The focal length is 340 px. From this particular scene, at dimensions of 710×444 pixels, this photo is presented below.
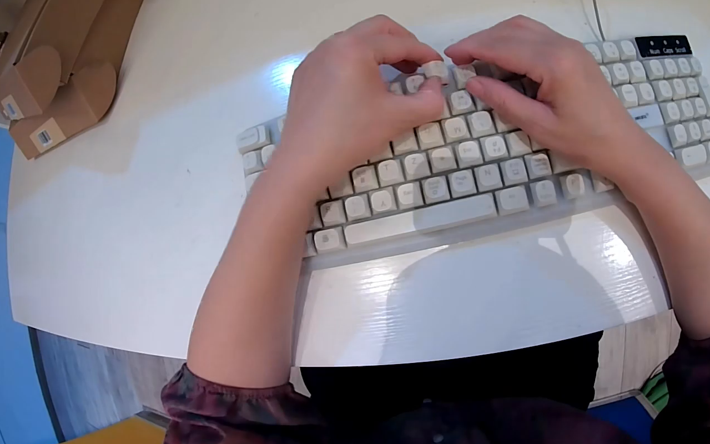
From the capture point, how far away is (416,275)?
0.816 feet

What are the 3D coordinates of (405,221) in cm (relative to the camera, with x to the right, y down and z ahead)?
(3.4, -0.1, 23.0)

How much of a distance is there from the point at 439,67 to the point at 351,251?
14.7 cm

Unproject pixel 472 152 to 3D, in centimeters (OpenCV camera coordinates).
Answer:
(8.0, -4.7, 21.9)

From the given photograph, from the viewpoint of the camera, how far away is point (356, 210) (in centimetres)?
24.2

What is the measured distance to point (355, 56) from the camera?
6.91 inches

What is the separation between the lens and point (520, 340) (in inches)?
8.75

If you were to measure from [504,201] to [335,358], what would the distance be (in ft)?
0.582

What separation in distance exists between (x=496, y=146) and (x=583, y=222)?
0.090 meters

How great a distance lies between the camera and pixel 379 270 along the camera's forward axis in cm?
25.7

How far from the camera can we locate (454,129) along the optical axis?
0.222m

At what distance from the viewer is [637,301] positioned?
0.194 m

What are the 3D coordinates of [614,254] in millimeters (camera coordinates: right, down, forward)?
(195, 26, 202)

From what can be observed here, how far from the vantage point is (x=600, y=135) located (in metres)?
0.153

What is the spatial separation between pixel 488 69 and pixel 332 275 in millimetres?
199

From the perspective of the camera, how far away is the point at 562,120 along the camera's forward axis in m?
0.162

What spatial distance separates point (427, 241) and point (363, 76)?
0.399 ft

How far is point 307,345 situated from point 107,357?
1.860 meters
